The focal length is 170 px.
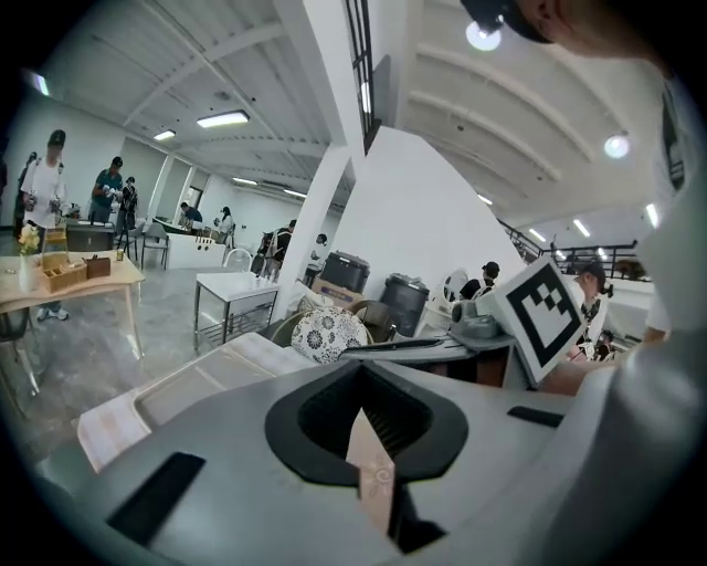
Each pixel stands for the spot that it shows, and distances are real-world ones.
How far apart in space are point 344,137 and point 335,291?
1.769 metres

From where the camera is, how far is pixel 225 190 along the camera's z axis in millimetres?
4728

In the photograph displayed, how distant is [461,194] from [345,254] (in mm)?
2319

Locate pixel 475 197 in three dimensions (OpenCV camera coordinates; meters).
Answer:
(2.133, -1.477, 2.410)

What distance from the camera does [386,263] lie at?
263.2 cm

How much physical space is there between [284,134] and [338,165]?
4.335ft

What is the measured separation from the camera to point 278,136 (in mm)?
2105

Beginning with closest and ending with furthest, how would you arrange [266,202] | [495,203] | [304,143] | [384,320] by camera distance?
1. [384,320]
2. [304,143]
3. [266,202]
4. [495,203]

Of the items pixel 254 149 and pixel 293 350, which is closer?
pixel 293 350

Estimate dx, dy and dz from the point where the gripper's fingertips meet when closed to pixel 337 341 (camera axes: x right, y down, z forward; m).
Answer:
(-0.103, 0.268, 0.739)

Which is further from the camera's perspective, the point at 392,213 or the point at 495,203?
the point at 495,203

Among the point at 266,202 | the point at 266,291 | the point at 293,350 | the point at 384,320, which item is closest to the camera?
the point at 293,350

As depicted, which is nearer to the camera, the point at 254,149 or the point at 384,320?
the point at 384,320

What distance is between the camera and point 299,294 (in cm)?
112.0

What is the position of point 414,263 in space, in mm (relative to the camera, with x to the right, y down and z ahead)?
(957, -269, 2599)

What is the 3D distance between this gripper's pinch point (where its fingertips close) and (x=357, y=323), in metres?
0.818

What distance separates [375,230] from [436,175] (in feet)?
4.915

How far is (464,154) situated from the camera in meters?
4.208

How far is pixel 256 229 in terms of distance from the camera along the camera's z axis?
15.995ft

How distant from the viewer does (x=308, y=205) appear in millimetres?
1797

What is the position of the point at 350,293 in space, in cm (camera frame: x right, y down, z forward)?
(-5.2, 14.5, 182.1)

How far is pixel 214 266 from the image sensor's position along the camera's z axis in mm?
3448

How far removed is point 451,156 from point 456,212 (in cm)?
421.9

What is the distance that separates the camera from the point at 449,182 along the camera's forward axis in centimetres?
242.7

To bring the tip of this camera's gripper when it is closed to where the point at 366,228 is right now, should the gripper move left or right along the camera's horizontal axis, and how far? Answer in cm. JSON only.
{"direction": "right", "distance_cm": 16.4}

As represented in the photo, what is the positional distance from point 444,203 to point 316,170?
261.6cm

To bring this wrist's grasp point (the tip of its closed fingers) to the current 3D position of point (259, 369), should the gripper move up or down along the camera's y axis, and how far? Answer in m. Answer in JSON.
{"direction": "down", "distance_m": 0.200}
